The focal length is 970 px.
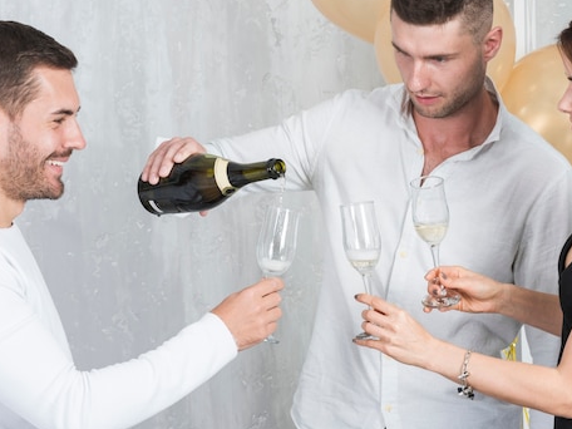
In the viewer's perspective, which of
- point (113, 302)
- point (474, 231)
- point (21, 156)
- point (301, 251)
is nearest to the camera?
point (21, 156)

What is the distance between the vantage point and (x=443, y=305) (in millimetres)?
1639

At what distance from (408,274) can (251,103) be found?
1.13 m

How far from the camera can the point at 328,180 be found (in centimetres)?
193

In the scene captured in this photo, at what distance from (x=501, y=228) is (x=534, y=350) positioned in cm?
24

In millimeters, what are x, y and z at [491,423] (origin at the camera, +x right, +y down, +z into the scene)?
(388, 395, 1817)

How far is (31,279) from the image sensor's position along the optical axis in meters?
1.45

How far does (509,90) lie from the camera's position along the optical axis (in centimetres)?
233

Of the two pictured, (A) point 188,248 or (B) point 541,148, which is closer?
(B) point 541,148

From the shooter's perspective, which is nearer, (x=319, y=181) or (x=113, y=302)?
(x=319, y=181)

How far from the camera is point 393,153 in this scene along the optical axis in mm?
1888

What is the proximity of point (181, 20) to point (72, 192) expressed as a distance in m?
0.57

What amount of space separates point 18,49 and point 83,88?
96cm

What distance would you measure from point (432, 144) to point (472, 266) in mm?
255

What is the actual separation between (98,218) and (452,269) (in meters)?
1.10

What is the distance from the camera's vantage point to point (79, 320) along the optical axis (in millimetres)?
2442

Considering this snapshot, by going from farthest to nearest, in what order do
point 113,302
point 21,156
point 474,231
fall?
point 113,302 → point 474,231 → point 21,156

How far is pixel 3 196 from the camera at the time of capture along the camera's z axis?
1.46 m

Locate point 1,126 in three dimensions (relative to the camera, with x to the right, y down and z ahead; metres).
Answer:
(-0.42, -0.13, 1.44)

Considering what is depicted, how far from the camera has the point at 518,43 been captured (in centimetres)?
274

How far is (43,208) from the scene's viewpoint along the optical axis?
7.72 ft

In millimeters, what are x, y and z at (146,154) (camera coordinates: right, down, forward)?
(-364, -155, 2535)
